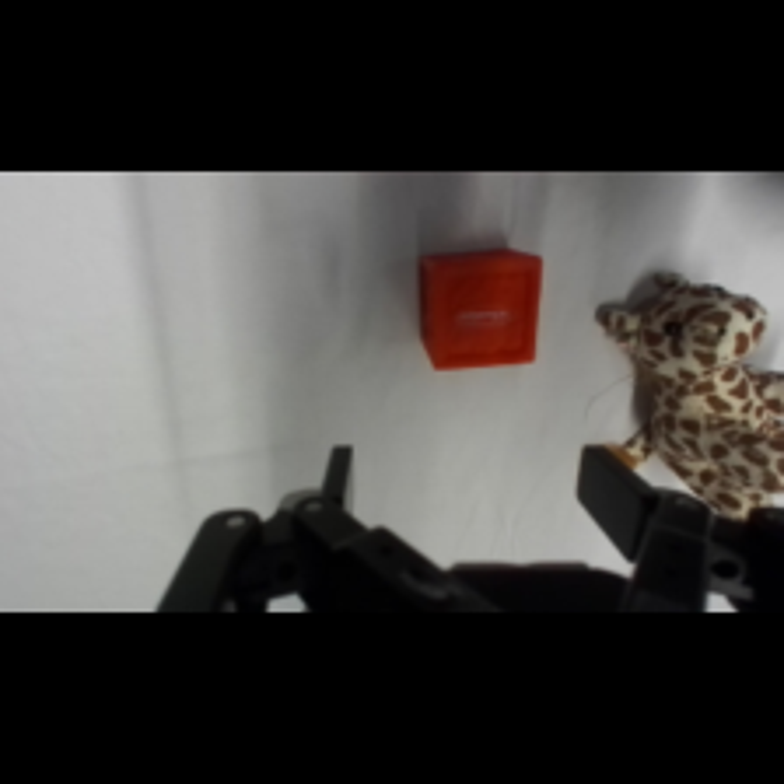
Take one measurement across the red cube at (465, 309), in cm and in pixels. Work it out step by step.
Real size ~ 5.9 cm
Opposite edges: (421, 309), (537, 309)
Size in pixels = 537 - 421 = 116 px
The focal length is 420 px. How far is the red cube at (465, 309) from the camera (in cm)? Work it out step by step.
Depth = focal length * real size / size in pixels = 420 * 5.9 / 116 = 21.4 cm
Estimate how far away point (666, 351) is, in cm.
23.7
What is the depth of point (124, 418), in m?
0.286
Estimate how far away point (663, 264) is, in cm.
26.0
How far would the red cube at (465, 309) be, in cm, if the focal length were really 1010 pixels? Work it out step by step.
Depth = focal length * real size / size in pixels = 1010 * 5.9 / 116 = 51.4 cm
